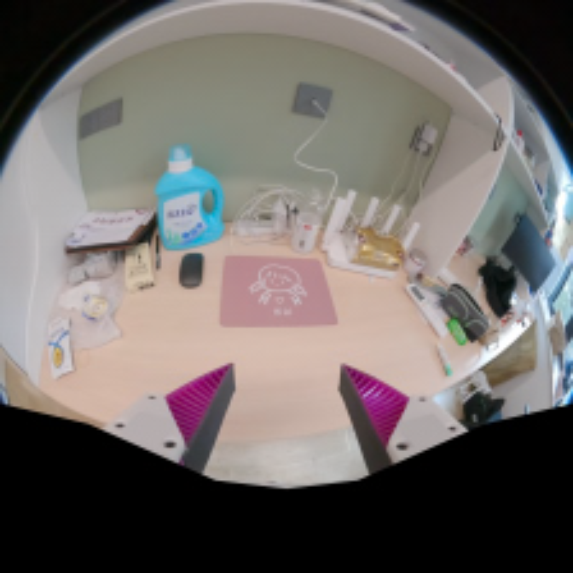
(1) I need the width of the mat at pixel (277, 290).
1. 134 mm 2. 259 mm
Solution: 2
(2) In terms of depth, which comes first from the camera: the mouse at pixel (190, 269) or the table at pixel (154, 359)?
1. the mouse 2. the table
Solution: 2
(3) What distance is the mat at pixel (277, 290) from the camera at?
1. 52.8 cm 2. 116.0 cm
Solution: 1
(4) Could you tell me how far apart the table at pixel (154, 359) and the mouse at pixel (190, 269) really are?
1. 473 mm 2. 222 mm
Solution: 2
